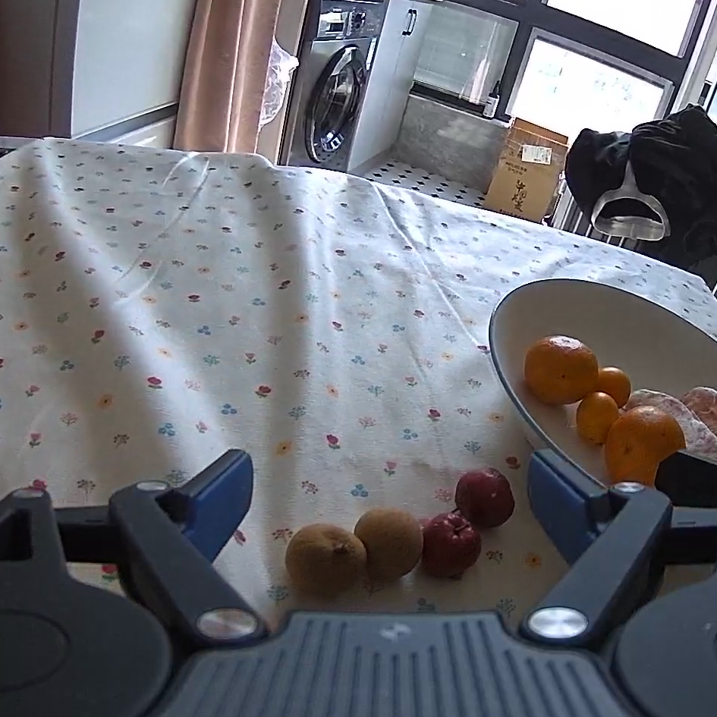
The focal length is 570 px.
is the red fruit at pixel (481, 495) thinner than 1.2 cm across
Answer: No.
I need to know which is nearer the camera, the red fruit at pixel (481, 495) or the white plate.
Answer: Looks like the red fruit.
